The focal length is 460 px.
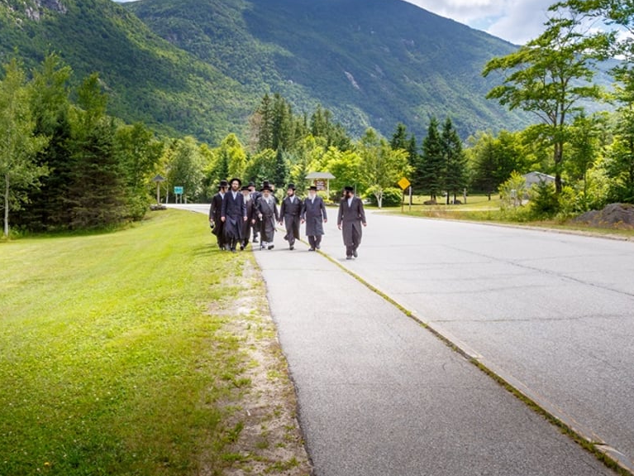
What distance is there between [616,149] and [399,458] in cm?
3013

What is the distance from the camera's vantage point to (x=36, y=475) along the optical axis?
3209 mm

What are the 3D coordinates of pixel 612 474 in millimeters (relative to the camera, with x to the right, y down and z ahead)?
(1911, 1532, 3391)

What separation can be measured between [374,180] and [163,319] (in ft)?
200

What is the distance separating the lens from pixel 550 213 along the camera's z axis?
30755 millimetres

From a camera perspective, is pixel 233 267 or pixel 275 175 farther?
pixel 275 175

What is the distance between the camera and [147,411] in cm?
416

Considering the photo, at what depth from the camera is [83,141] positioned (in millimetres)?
35129

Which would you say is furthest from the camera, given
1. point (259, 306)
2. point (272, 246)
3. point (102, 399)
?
point (272, 246)

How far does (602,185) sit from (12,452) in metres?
32.1

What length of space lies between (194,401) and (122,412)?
648 mm

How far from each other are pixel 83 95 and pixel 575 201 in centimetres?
3953

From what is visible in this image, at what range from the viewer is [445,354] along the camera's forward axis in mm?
5783

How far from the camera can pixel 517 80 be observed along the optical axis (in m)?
31.6

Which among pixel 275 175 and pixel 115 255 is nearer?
pixel 115 255

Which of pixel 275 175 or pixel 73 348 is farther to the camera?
pixel 275 175

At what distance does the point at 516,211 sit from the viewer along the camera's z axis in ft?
112

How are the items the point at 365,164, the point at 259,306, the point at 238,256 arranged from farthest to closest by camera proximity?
the point at 365,164, the point at 238,256, the point at 259,306

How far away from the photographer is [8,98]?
31362 mm

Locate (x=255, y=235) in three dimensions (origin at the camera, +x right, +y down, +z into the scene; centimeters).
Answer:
(-258, -12, 1870)

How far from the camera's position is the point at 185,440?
3690 mm

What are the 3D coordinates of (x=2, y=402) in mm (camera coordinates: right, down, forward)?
(-3132, 1633, 4418)

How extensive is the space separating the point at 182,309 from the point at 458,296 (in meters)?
5.08
